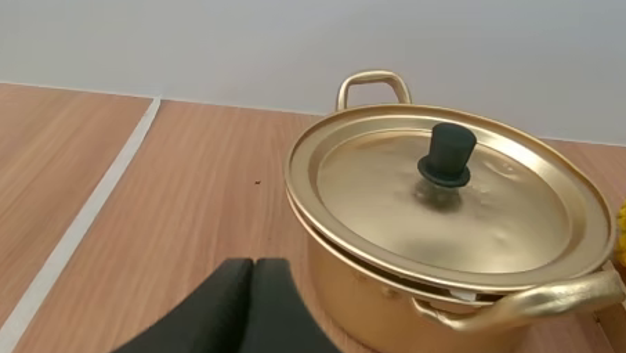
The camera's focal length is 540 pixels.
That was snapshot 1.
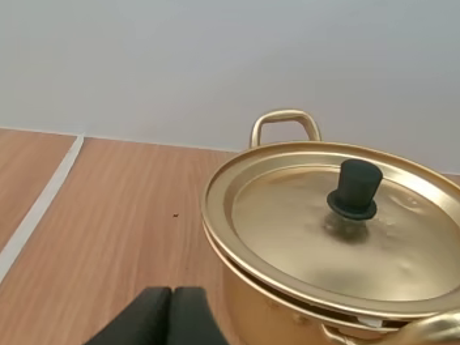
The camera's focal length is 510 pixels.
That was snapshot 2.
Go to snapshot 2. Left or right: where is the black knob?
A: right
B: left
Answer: A
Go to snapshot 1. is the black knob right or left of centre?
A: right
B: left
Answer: A
